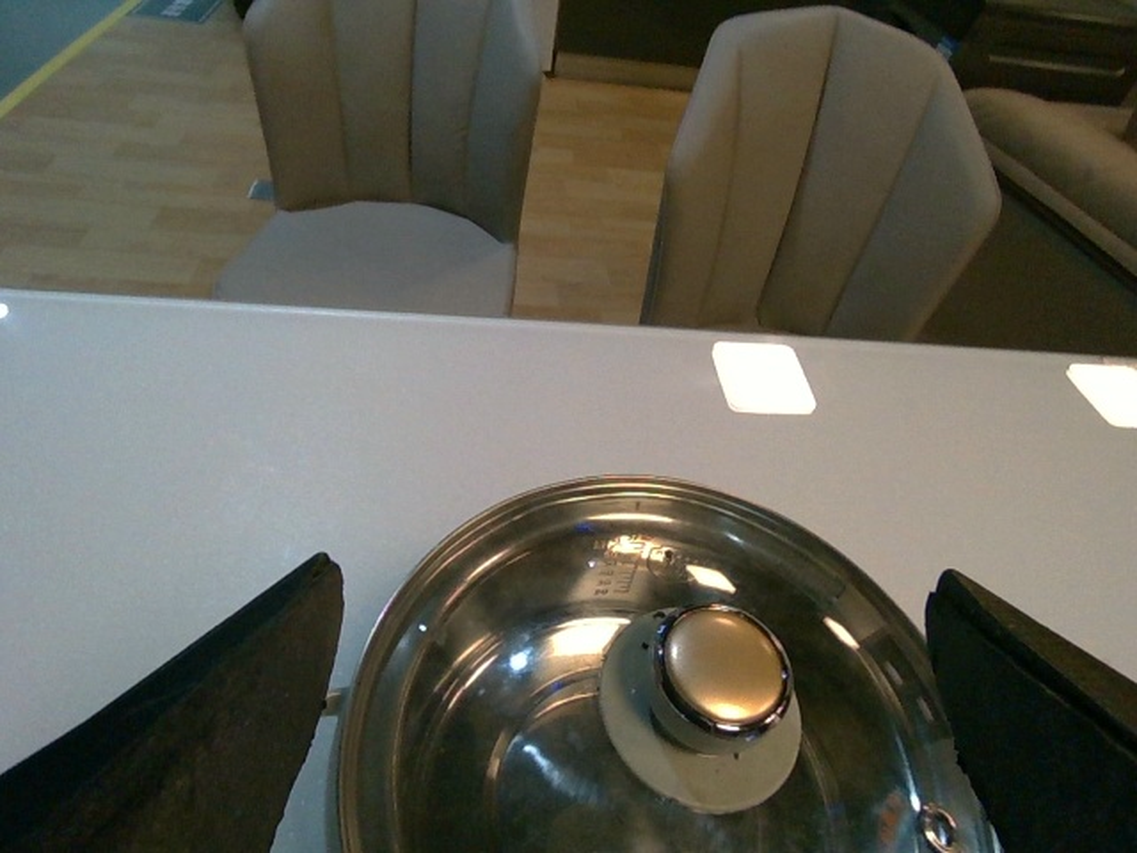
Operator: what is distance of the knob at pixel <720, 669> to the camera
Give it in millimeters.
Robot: around 218 mm
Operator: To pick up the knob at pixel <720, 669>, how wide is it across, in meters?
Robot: around 0.043 m
